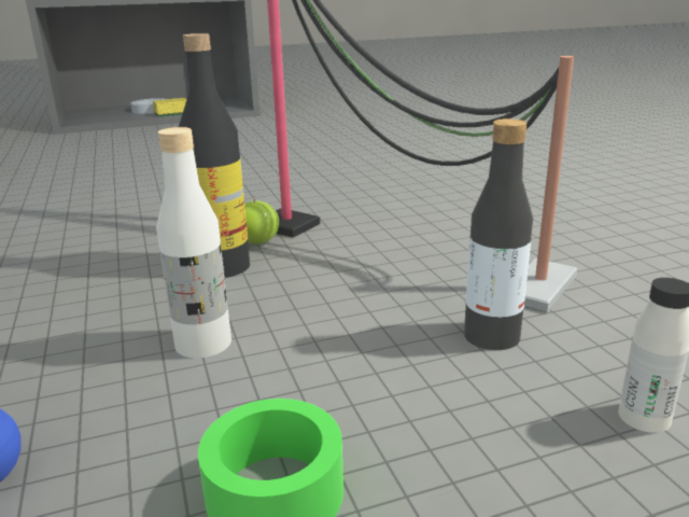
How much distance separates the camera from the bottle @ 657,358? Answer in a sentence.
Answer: Measured from the camera, the bottle @ 657,358 is 500mm away.
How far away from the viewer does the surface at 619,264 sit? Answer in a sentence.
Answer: Seen from the camera, the surface at 619,264 lies at a depth of 833mm.
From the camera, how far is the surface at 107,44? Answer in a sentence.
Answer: Seen from the camera, the surface at 107,44 lies at a depth of 1835mm.
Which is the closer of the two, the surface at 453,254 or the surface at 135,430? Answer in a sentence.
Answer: Of the surface at 453,254 and the surface at 135,430, the camera is closer to the surface at 135,430.
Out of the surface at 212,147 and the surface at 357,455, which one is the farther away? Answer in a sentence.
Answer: Between the surface at 212,147 and the surface at 357,455, the more distant from the lens is the surface at 212,147.
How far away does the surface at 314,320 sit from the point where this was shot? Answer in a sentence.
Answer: Looking through the camera, the surface at 314,320 is about 715mm away.
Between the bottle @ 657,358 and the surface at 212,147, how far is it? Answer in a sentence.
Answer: Taking depth into account, the surface at 212,147 and the bottle @ 657,358 are 528mm apart.
